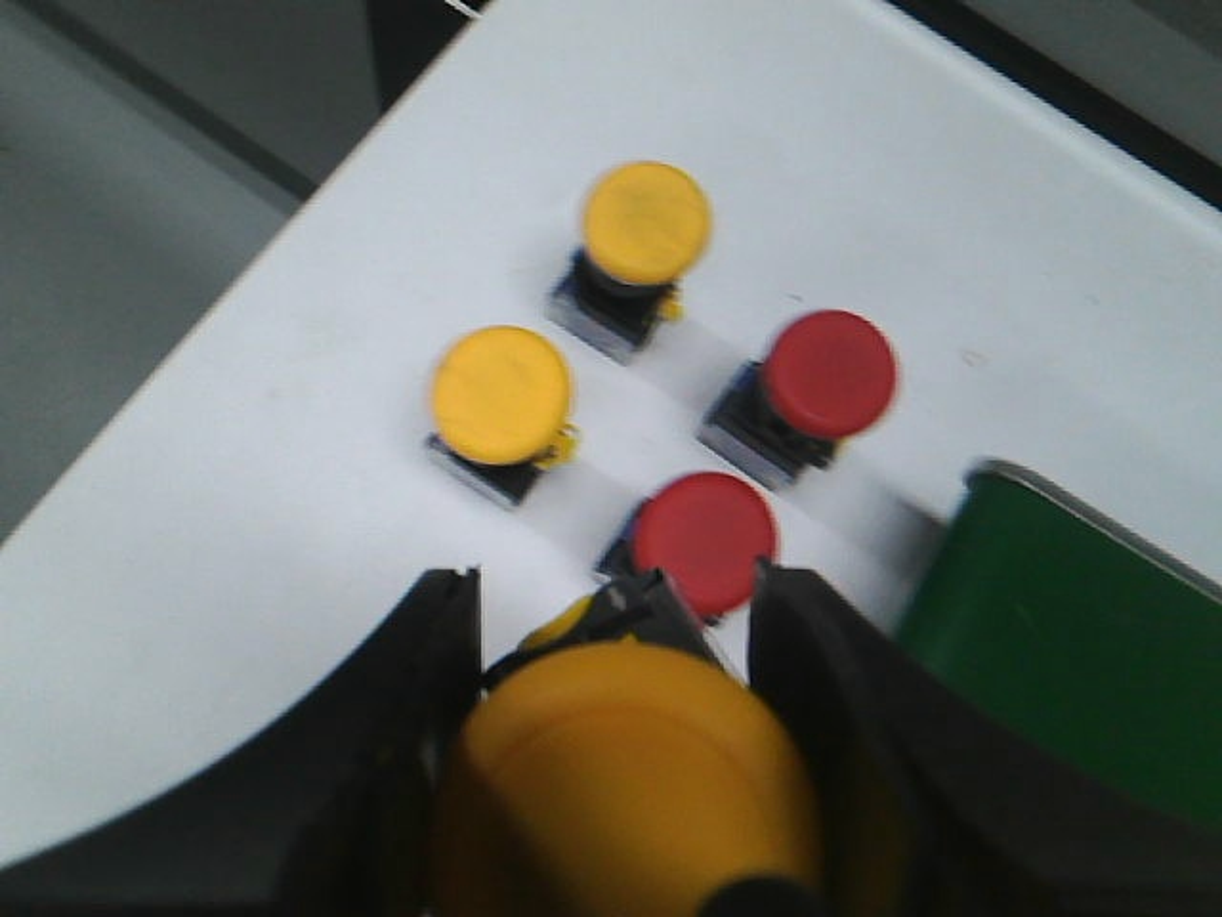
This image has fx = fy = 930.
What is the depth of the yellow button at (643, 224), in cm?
26.2
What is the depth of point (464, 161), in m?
0.344
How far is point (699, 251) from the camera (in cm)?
26.4
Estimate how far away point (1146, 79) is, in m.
0.358
